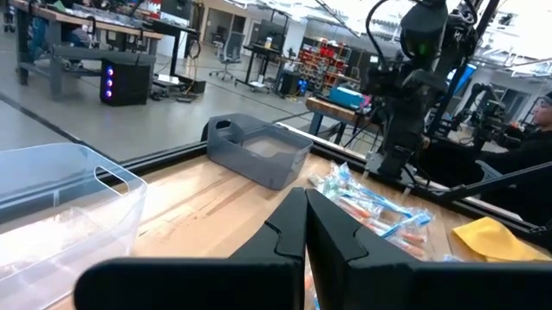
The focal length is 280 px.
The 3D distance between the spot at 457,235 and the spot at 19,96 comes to 3.74 m.
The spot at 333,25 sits 4.81 m from the camera.
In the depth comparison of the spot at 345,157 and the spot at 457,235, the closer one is the spot at 457,235.
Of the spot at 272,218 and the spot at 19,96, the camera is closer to the spot at 272,218.
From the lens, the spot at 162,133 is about 2.92 m away.
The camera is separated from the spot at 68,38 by 3.06 m.
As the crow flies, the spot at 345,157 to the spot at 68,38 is 3.56 m.
